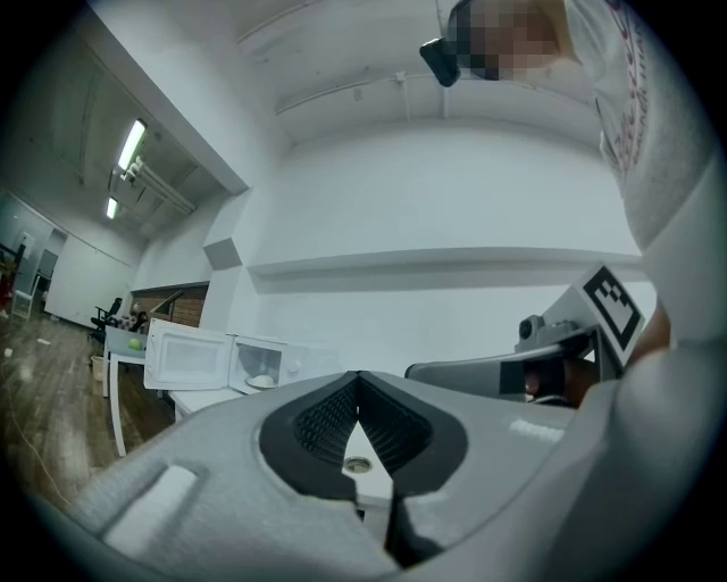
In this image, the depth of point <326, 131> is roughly 1.518 m.
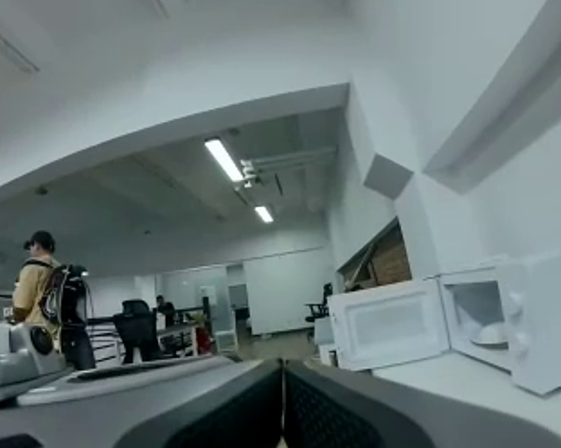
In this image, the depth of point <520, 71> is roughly 0.526 m.
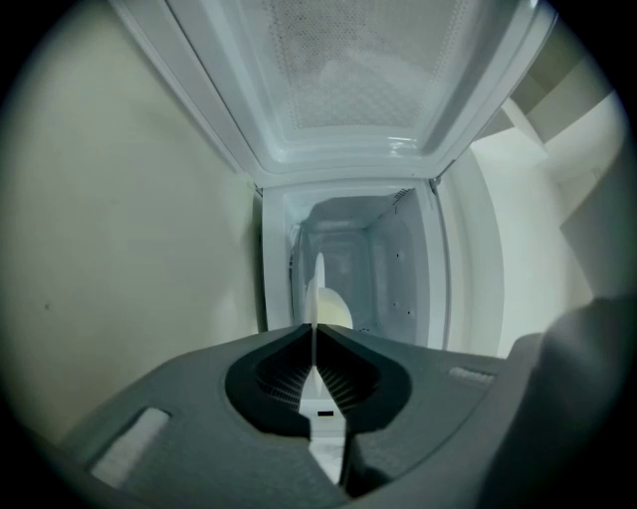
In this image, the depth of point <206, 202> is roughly 0.110 m.
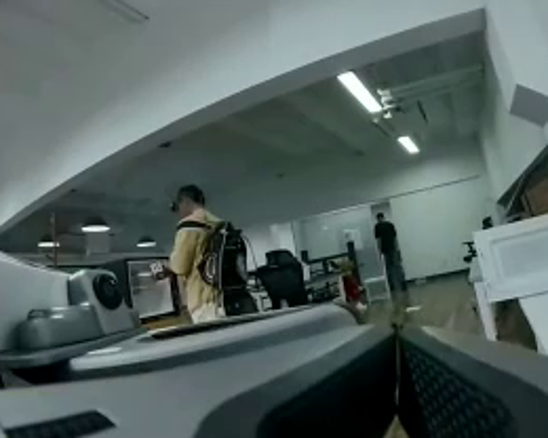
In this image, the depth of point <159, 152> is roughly 5.347 m.
